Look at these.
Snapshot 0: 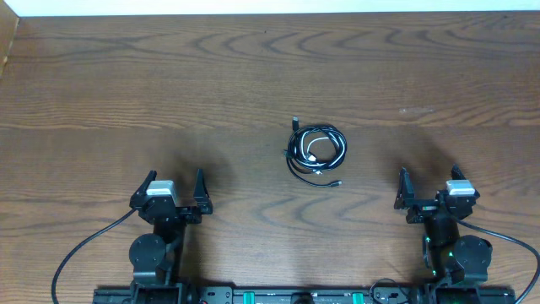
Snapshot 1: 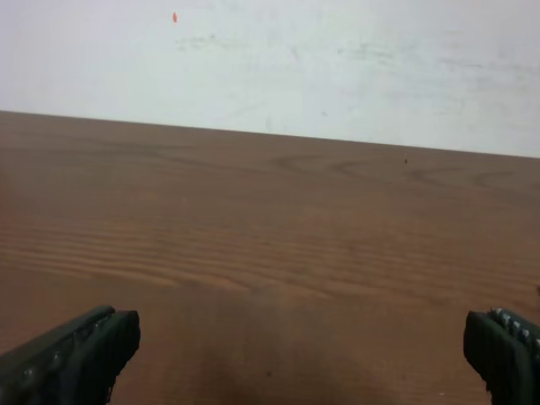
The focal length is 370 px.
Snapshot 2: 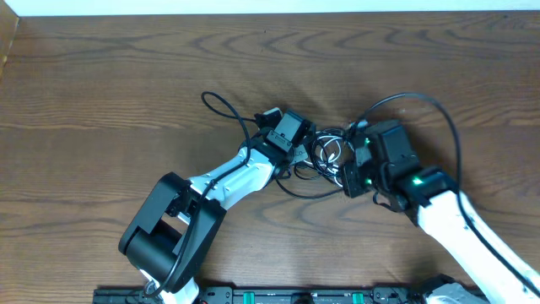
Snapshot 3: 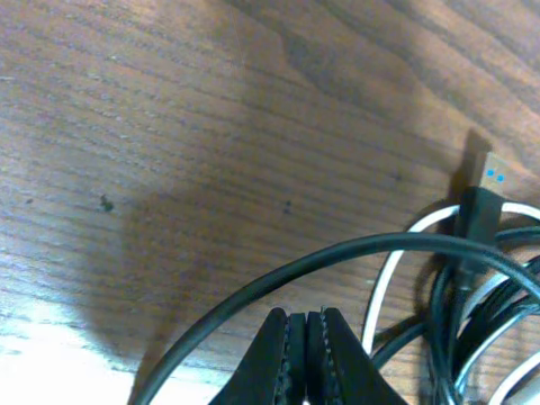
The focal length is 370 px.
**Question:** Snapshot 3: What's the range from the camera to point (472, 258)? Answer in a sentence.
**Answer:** I'd say 113 mm.

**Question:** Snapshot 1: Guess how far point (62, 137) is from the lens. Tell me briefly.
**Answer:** Around 583 mm.

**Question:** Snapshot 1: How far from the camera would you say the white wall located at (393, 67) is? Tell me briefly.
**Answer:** About 528 mm.

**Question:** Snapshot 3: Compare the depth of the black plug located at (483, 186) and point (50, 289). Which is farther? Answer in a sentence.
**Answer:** The black plug located at (483, 186) is farther.

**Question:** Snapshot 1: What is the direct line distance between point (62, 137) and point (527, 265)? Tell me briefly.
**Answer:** About 647 mm.

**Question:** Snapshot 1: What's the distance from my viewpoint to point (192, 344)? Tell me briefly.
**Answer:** Maybe 281 mm.

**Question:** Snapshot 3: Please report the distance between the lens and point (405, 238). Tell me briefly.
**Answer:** Maybe 116 mm.

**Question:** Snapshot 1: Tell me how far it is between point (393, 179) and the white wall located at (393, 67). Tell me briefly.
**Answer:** Just about 170 mm.

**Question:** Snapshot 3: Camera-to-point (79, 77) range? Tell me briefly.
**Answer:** About 96 mm from the camera.

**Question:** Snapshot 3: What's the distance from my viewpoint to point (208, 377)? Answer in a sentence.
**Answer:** It's 110 mm away.

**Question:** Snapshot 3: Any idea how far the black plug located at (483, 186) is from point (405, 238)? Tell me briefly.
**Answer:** Approximately 38 mm.

